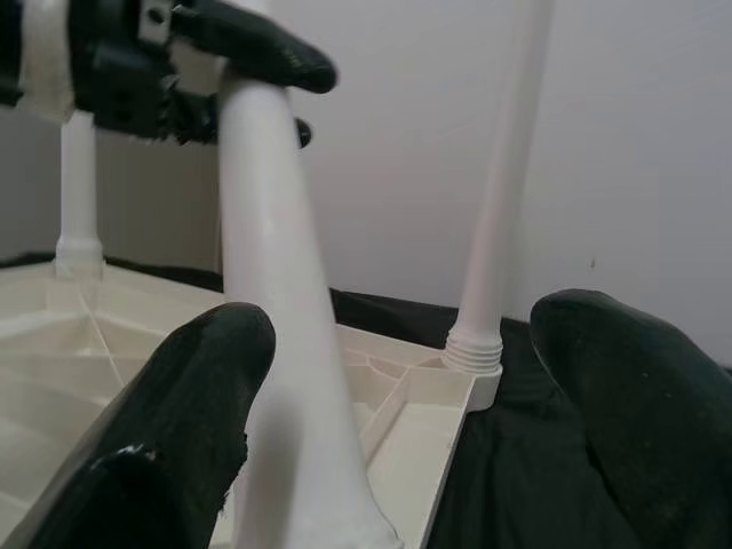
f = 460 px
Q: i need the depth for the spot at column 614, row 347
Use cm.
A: About 7.5 centimeters
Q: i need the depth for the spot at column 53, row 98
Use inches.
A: About 6.7 inches
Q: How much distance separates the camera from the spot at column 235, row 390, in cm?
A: About 7.5 centimeters
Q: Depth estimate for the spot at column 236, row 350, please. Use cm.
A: About 7.9 centimeters
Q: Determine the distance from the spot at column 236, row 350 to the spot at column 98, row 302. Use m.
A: About 0.527 meters
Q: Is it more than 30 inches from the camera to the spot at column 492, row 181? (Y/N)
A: N
